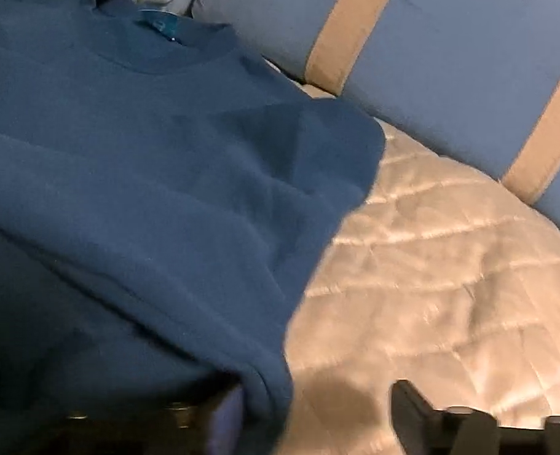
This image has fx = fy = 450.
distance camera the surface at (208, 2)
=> 46.5 cm
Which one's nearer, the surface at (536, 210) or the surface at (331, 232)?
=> The surface at (331, 232)
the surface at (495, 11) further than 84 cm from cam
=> No
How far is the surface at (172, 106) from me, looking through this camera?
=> 29.8 cm
